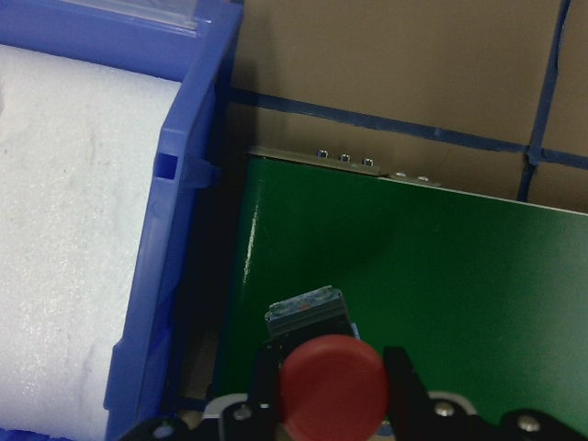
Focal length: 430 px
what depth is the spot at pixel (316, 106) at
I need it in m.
0.32 meters
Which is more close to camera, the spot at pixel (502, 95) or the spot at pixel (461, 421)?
The spot at pixel (461, 421)
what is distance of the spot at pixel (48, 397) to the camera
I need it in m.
0.29 meters
